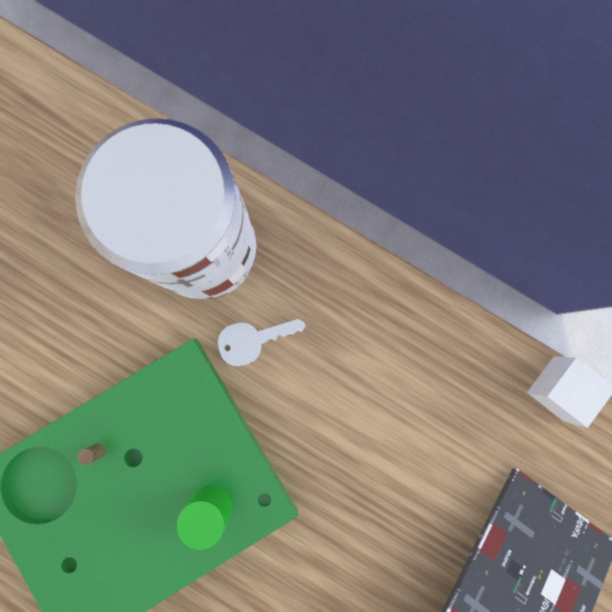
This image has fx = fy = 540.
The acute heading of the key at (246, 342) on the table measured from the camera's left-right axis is 17 deg.
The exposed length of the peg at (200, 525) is 3cm.
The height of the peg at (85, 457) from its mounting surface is 2cm.
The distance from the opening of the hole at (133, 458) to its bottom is 1cm.
